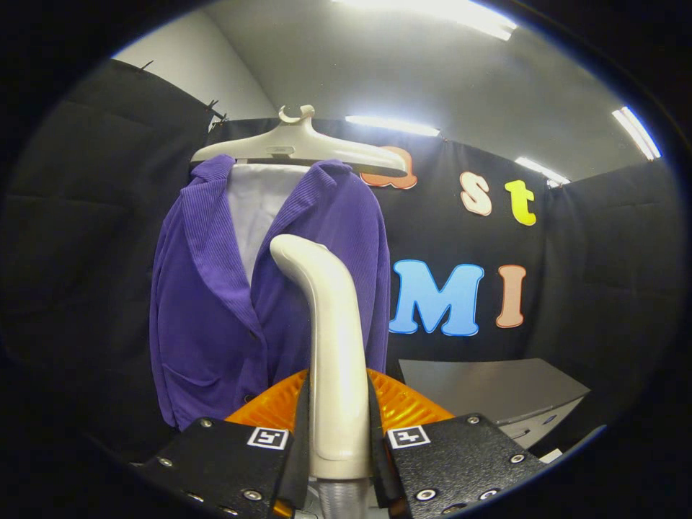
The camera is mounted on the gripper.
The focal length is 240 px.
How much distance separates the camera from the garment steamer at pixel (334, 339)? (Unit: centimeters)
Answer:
About 11.6 centimetres.
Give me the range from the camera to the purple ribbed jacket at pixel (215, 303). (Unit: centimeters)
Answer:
About 26.0 centimetres.
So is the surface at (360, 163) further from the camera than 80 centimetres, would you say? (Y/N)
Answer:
N.
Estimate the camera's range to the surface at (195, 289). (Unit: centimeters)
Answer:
About 26.4 centimetres.
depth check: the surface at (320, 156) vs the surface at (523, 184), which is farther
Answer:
The surface at (523, 184).
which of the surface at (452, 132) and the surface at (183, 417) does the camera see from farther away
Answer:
The surface at (452, 132).
